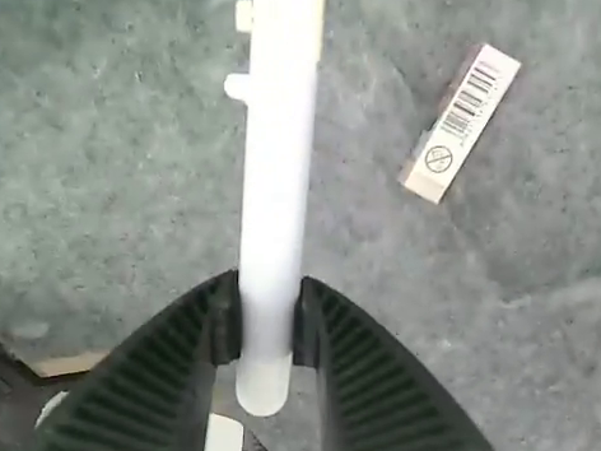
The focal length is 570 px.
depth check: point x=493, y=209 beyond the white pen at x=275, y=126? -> yep
